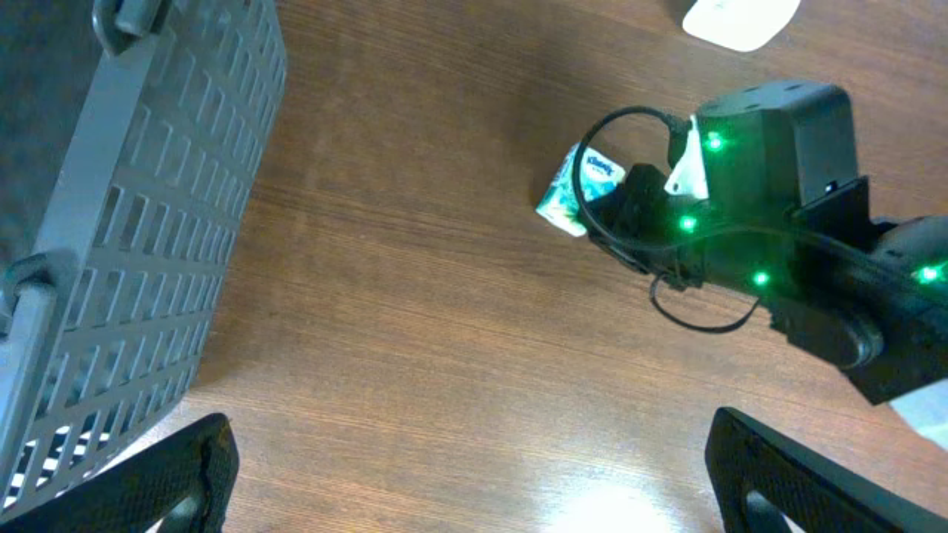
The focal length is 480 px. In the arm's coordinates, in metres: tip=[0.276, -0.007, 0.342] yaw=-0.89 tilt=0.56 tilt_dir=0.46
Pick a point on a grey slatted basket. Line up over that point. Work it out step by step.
Grey slatted basket: pixel (107, 335)
Going straight down, the gripper lands at: (421, 336)
Error right in the picture ≈ -0.163 m
Error up in the picture ≈ 0.010 m
Picture right, in the arm's axes = (cos(yaw), sin(yaw)) = (cos(-0.89), sin(-0.89)) = (0.629, -0.777)
Picture up, in the arm's axes = (-sin(yaw), cos(yaw)) = (0.777, 0.629)
Move = error right · picture right + error up · picture up = -0.163 · (0.629, -0.777) + 0.010 · (0.777, 0.629) = (-0.095, 0.133) m
Target = tip + move = (0.276, -0.007) + (-0.095, 0.133) = (0.181, 0.126) m
Distance to move = √((-0.095)² + 0.133²) = 0.163 m
Lined up before the move (within 0.02 m)? 0.163 ≥ 0.02, so no
